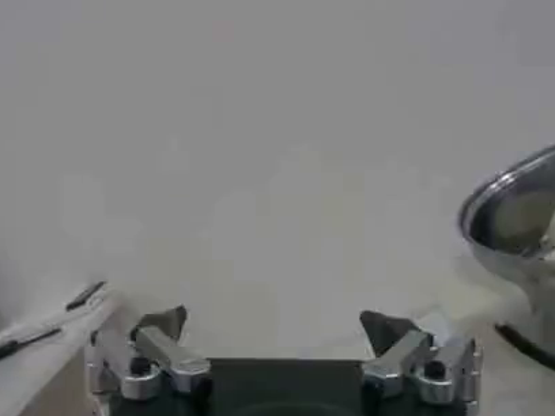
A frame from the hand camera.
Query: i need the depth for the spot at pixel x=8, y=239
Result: Approximately 0.726 meters.
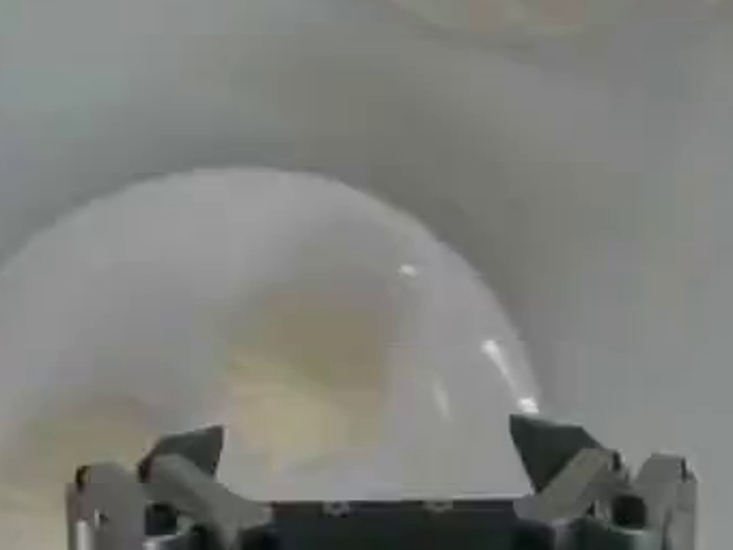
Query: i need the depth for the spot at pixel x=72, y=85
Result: Approximately 0.314 meters.
